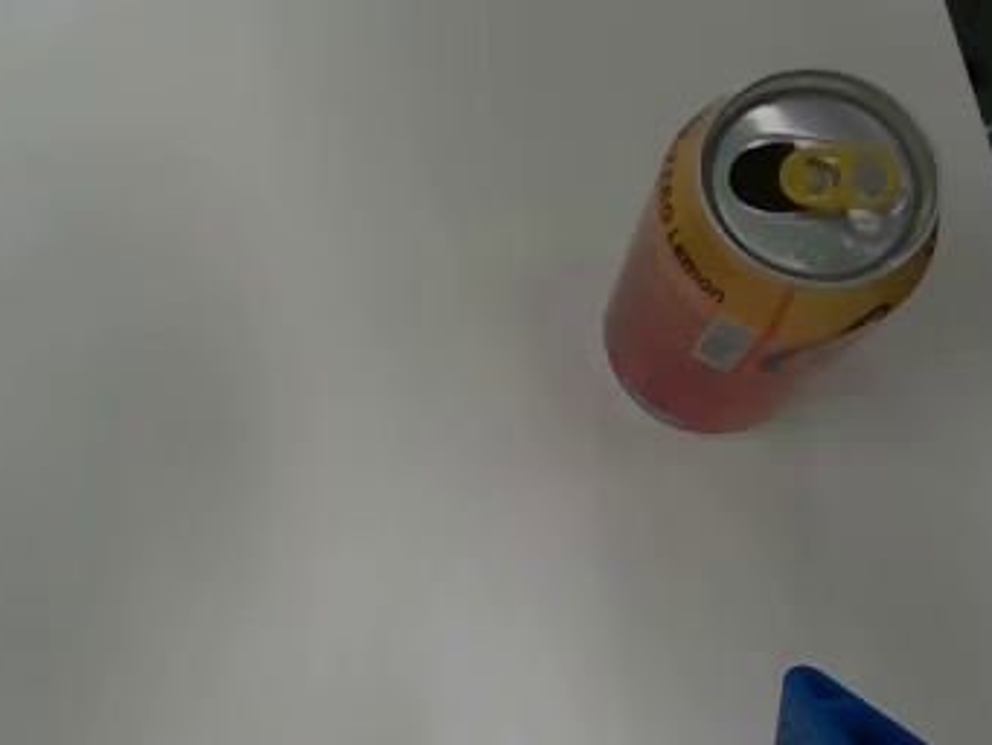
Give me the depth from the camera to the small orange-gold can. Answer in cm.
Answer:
25.6
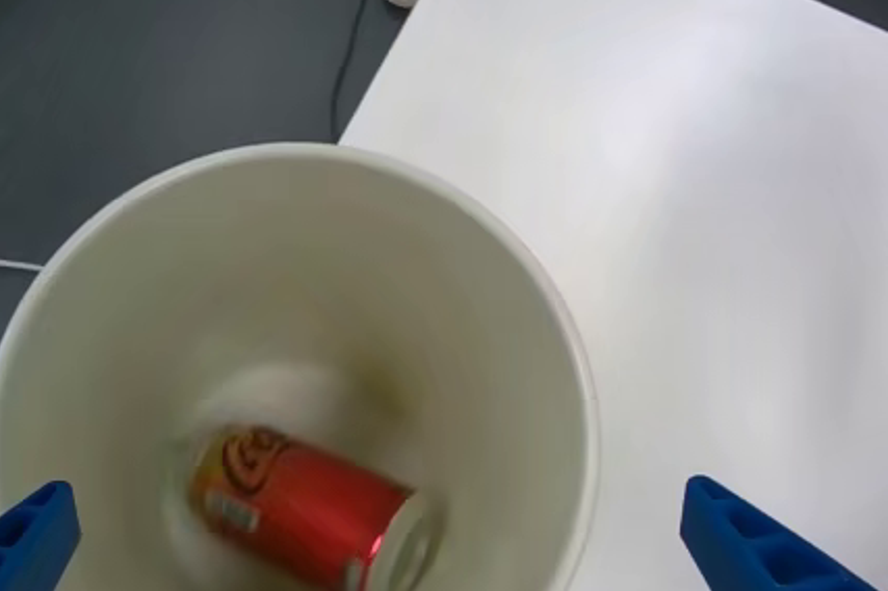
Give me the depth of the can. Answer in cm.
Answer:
36.7
